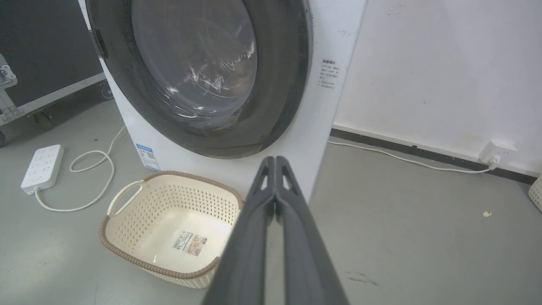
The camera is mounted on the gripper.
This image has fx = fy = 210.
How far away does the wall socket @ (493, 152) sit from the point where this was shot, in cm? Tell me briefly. Around 78.9 cm.
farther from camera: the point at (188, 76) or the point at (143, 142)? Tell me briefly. Farther: the point at (143, 142)
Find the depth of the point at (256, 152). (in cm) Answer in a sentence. I'd estimate 45.0 cm.
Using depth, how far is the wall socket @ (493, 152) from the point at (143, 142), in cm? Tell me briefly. About 132.3 cm.
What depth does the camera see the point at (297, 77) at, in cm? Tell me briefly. Close to 32.4 cm.
